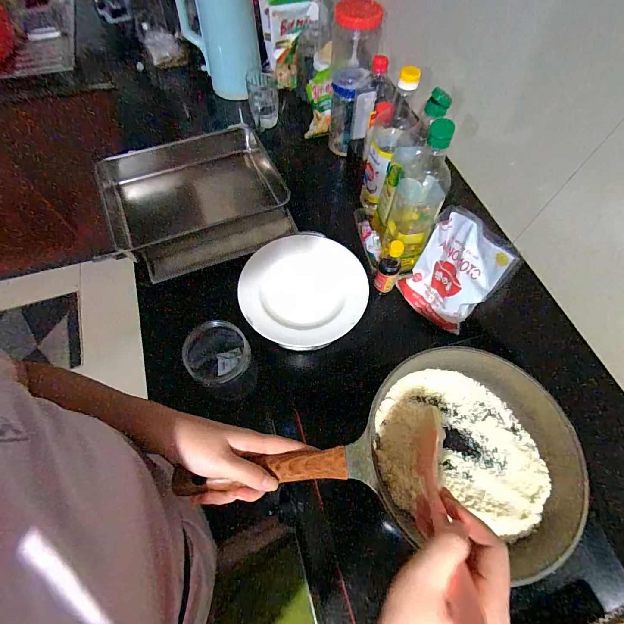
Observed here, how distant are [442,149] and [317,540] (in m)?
0.587

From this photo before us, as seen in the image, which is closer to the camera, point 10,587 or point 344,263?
point 10,587

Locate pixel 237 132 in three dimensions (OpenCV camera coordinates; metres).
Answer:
(-0.182, -0.436, 0.802)

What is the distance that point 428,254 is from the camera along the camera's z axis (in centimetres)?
62.0

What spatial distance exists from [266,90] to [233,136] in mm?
176

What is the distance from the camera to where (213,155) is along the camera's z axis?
835 mm

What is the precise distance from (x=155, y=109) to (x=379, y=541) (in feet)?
5.123

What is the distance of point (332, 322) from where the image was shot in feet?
1.758

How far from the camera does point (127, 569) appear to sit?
0.730 ft

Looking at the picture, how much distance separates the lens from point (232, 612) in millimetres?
426

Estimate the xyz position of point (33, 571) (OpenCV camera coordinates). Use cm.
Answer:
(-15.0, 13.9, 17.7)

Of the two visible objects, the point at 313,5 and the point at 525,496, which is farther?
the point at 313,5

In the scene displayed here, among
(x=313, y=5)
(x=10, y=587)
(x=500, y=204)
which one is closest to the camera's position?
(x=10, y=587)

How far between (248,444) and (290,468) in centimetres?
5.0

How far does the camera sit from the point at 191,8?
37.42 inches

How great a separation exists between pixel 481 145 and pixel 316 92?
494 millimetres

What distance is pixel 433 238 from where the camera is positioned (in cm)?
59.4

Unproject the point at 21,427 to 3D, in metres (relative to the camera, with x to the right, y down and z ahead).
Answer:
(-0.195, 0.078, 0.221)

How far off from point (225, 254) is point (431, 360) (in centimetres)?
45.3

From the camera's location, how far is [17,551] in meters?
0.177

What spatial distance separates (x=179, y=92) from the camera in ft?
3.913

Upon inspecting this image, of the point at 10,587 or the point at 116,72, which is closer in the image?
the point at 10,587

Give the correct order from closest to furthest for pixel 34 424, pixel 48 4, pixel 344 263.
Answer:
pixel 34 424, pixel 344 263, pixel 48 4
